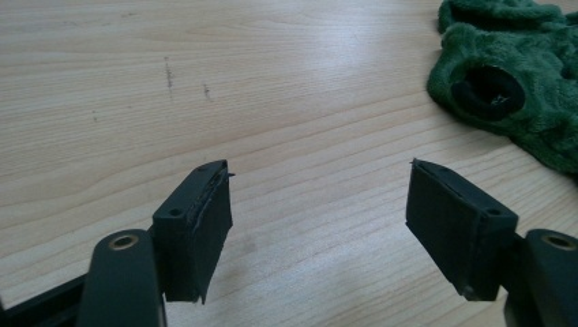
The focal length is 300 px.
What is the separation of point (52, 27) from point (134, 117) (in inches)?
4.24

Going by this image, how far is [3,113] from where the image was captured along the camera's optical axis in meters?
0.16

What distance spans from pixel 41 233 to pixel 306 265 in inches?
4.71

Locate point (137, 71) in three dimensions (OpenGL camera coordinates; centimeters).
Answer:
(-9.8, 5.9, -18.9)

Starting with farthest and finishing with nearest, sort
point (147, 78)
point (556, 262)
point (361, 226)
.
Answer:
1. point (147, 78)
2. point (361, 226)
3. point (556, 262)

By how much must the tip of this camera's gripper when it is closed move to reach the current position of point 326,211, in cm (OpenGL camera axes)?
(0.9, -1.7, -3.5)

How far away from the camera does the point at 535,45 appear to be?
213 millimetres

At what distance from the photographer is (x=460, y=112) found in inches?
7.22

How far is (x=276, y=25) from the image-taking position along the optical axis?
228 mm

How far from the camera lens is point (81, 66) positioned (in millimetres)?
188

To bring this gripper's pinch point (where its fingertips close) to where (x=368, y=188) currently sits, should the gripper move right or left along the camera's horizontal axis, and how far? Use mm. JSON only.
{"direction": "right", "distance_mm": 33}

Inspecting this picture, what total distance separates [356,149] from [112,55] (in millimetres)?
171

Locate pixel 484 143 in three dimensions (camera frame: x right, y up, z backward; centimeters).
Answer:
(12.1, 1.2, -18.2)

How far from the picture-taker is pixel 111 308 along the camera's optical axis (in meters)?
0.05

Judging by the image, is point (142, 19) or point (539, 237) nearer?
point (539, 237)

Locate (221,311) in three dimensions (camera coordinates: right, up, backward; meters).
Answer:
(-0.028, -0.061, -0.121)

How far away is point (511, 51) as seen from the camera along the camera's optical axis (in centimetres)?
20.7

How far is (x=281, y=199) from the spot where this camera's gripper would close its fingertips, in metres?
0.04

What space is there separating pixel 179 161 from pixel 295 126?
2.69 inches

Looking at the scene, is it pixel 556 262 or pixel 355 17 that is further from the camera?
pixel 355 17

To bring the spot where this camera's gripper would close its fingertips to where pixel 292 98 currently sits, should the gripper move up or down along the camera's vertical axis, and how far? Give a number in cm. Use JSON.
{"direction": "up", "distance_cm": 4.9}

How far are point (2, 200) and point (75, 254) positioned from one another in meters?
0.05

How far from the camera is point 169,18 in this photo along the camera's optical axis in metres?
0.22

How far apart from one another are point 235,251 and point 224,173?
0.06 meters

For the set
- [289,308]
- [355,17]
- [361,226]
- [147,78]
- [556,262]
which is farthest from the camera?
[355,17]

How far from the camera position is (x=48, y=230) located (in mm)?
133

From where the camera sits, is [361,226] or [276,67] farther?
[276,67]
